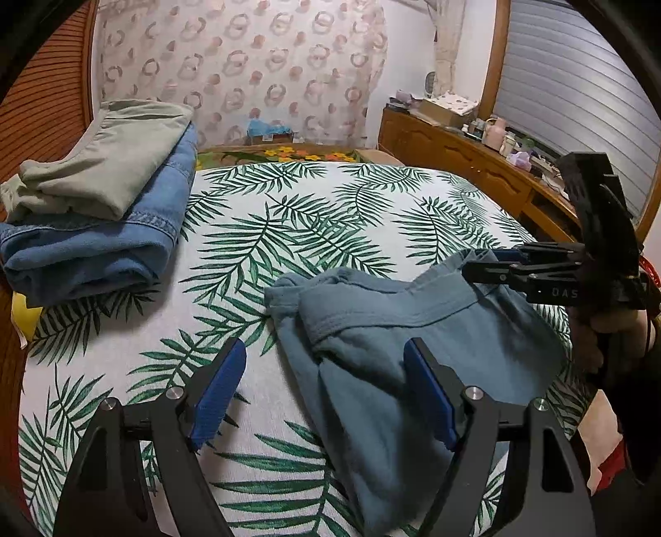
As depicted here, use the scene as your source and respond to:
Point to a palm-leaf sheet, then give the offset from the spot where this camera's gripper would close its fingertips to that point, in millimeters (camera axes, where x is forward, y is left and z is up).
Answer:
(310, 215), offset (129, 14, 100)

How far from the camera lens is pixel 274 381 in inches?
5.32

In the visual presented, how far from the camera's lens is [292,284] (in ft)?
0.559

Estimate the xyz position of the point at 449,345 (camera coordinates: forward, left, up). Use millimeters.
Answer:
(137, -75, -40)

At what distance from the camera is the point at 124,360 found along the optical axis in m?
0.123

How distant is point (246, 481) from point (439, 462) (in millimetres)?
91

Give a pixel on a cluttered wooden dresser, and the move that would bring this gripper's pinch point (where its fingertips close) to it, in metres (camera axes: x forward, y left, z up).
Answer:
(455,157), offset (1.236, -0.847, 0.814)

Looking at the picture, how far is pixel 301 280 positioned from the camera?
0.588 feet

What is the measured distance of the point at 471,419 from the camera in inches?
2.30

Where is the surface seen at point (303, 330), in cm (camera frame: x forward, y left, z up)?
(14.0, 1.1, -2.9)

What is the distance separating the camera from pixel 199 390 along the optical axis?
2.84 inches

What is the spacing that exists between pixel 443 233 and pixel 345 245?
0.422 feet

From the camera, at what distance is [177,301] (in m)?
0.163

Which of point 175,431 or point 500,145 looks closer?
point 175,431

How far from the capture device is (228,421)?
0.114 meters

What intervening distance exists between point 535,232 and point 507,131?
0.806 metres

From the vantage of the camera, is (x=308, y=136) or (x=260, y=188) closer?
(x=260, y=188)

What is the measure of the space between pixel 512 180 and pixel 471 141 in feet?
1.561

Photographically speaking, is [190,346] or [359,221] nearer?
[190,346]
